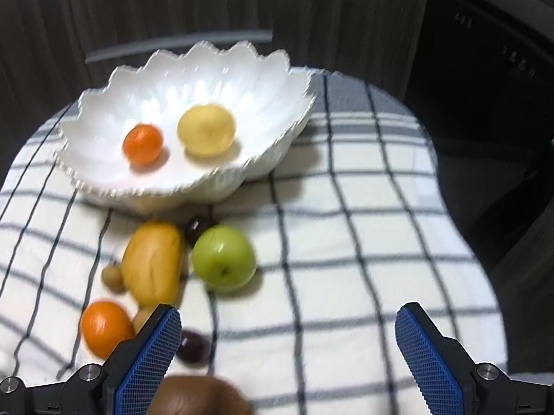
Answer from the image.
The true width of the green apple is 1.7 in.
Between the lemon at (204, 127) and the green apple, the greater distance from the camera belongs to the lemon.
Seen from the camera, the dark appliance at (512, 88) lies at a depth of 15.1 in.
